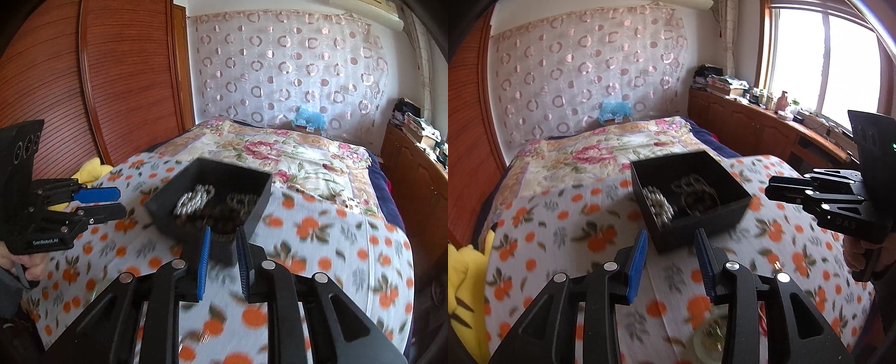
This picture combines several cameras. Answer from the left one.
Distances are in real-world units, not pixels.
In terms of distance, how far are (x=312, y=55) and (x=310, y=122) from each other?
0.773 m

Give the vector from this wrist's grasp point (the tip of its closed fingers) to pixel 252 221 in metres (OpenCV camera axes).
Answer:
(0.033, 0.000, 0.065)

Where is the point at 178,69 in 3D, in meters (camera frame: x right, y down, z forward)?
(-0.347, -0.927, 1.066)

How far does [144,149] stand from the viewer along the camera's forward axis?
3.478 feet

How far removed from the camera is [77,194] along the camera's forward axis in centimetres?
14.5

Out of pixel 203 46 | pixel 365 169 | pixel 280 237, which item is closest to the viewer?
pixel 280 237

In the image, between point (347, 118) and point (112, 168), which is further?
point (347, 118)

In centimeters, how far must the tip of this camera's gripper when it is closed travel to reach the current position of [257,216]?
9.0

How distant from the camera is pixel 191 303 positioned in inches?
6.08

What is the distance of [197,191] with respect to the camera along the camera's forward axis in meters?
0.277

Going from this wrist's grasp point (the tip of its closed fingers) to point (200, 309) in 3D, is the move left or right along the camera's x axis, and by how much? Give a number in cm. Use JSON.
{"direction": "left", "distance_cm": 2.5}

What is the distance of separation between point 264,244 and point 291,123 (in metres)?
1.941

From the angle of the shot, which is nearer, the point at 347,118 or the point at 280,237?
the point at 280,237

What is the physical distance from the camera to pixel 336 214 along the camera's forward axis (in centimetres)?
22.9

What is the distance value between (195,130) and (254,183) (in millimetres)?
1142

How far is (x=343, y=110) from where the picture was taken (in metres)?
1.389

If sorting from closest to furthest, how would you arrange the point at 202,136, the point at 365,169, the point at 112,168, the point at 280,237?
the point at 280,237 < the point at 112,168 < the point at 365,169 < the point at 202,136

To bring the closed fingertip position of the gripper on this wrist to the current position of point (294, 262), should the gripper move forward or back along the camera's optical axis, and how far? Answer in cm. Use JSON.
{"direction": "forward", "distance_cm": 5.3}

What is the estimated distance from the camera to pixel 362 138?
4.614ft

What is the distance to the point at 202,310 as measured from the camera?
14.8 cm

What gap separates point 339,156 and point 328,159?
12.9cm

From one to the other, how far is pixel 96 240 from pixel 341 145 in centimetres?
142.0

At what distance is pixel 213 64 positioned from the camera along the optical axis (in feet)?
5.649

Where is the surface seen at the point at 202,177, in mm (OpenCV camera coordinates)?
(-36, -20, 291)

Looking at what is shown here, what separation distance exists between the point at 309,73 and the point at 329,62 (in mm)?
291

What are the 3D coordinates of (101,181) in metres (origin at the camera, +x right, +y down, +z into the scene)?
(-0.308, -0.019, 0.359)

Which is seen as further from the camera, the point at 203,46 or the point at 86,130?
the point at 203,46
